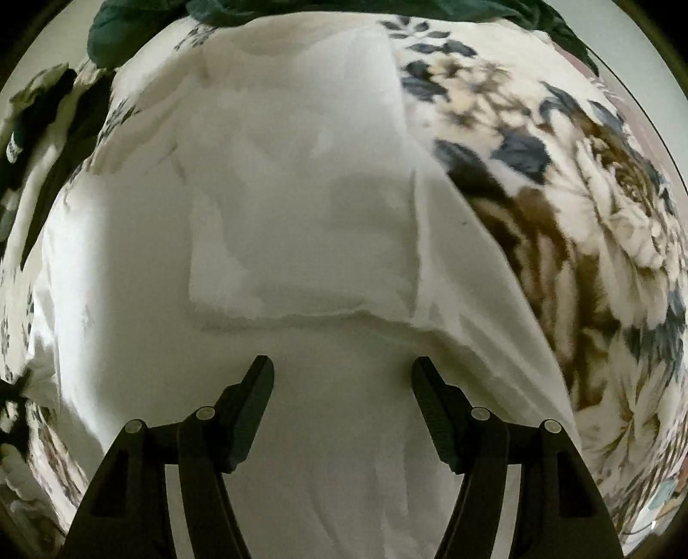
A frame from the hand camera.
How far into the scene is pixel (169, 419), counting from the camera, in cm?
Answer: 9.6cm
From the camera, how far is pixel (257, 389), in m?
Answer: 0.088m
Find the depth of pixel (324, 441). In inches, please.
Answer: 3.6in
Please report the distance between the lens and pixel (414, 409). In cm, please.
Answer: 9.2cm
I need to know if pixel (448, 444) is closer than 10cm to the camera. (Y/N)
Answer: Y
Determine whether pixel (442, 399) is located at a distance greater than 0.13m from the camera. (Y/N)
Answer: N
